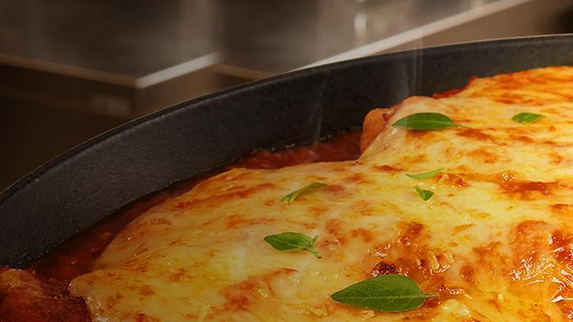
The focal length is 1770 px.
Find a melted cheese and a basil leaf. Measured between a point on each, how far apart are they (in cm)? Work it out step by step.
Melted cheese: at (456, 250), depth ≈ 45.6 cm
Basil leaf: at (384, 294), depth ≈ 43.4 cm
Difference across the image ≈ 2.0 cm
Depth difference = 45.6 - 43.4 = 2.2 cm
Total distance = sqrt(difference across the image^2 + depth difference^2) = sqrt(2.0^2 + 2.2^2) = 3.0 cm
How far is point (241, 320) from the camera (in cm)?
42.6
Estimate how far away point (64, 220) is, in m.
0.52
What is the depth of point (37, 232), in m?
0.51
